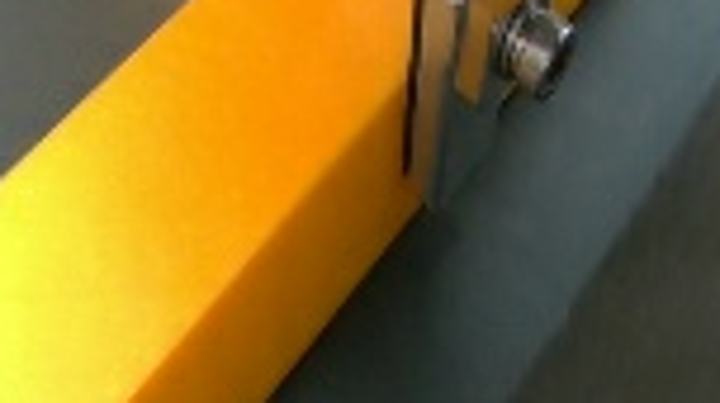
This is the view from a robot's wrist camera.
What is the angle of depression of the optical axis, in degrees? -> 57
